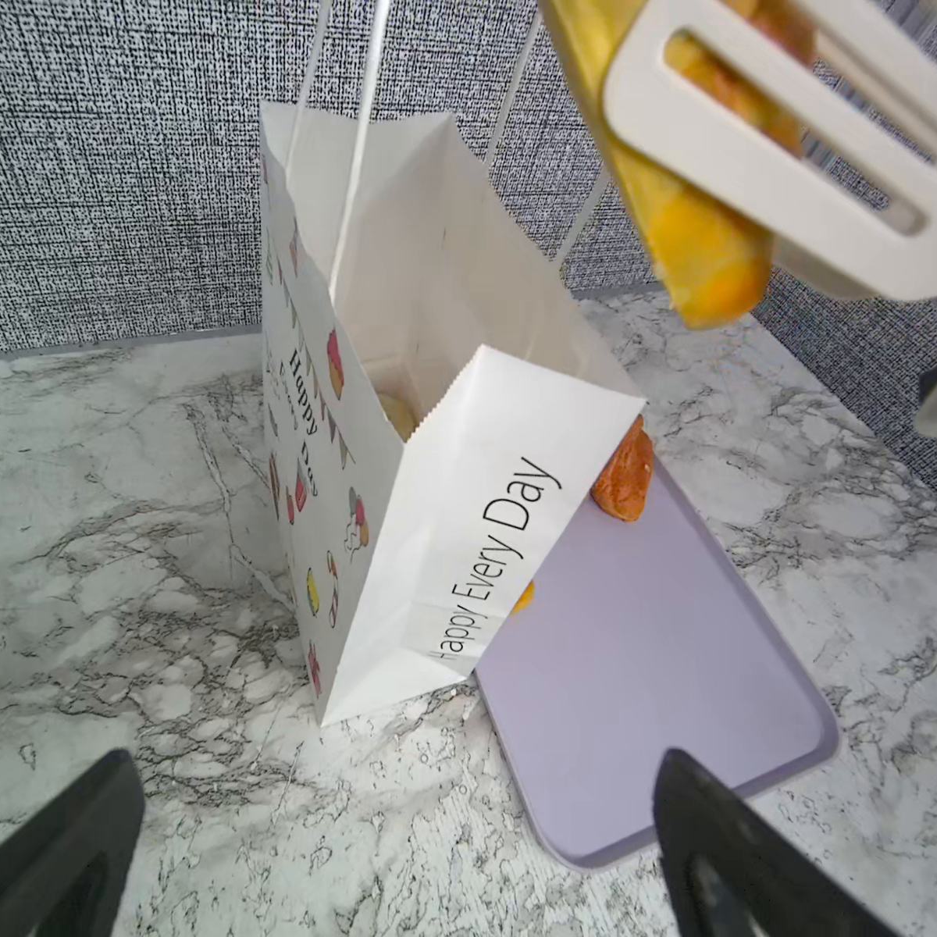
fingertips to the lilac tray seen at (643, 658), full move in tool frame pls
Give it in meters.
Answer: Shift 0.202 meters to the right, 0.216 meters down and 0.248 meters forward.
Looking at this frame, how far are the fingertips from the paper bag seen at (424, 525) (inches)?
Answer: I estimate 4.6 inches.
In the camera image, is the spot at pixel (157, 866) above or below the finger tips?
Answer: In the camera image, the spot at pixel (157, 866) is below the finger tips.
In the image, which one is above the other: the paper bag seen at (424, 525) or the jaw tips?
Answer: In the image, the paper bag seen at (424, 525) is above the jaw tips.
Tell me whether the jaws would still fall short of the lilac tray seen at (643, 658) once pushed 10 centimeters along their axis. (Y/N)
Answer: Y
